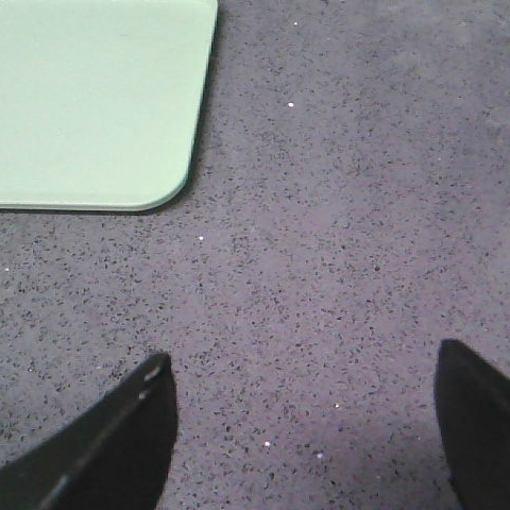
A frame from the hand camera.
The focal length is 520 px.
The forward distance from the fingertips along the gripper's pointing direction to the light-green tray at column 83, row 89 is 13.6 in.
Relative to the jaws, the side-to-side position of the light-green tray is 7.2 in left.
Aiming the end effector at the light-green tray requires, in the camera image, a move up.
